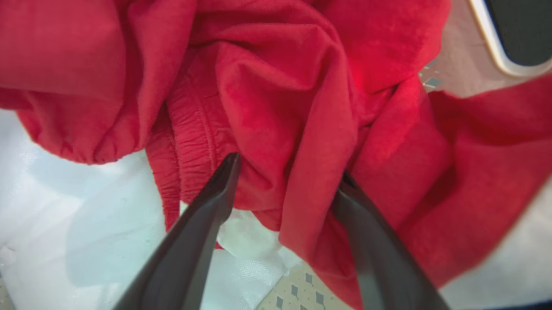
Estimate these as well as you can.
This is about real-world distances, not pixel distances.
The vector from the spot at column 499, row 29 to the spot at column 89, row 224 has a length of 248 mm.
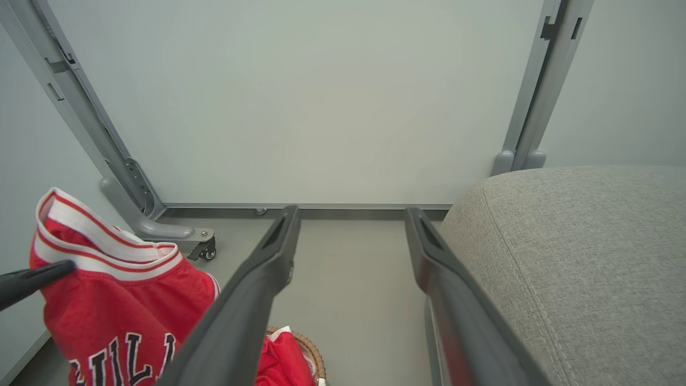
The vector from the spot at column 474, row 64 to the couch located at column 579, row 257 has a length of 410 mm.
